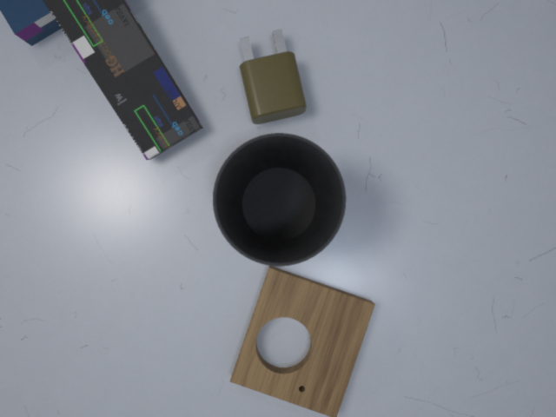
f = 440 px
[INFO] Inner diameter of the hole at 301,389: 0.4 cm
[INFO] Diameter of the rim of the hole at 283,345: 3.7 cm
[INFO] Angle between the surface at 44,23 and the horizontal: 90 degrees
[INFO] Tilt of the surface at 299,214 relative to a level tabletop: 0 degrees
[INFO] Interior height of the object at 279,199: 8.7 cm
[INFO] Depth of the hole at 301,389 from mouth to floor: 0.7 cm
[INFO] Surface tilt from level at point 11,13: 0 degrees
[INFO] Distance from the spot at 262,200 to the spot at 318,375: 12.0 cm
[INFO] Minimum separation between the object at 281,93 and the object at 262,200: 2.8 cm
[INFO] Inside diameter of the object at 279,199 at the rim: 6.0 cm
